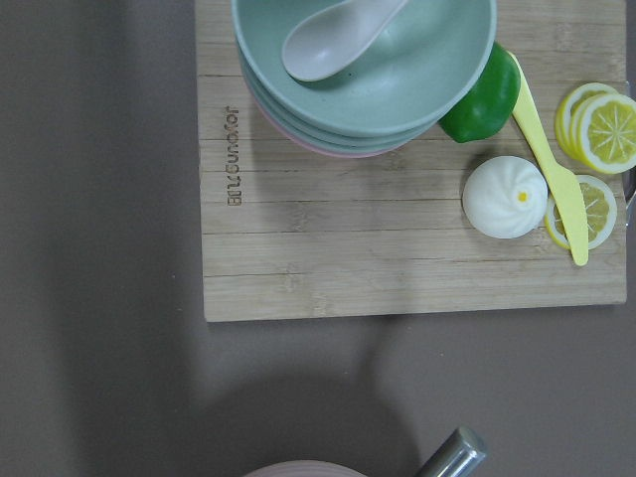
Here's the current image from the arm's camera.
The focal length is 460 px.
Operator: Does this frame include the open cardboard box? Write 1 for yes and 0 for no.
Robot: 0
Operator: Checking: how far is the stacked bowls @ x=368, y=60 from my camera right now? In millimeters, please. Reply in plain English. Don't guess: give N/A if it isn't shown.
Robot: Roughly 281mm.
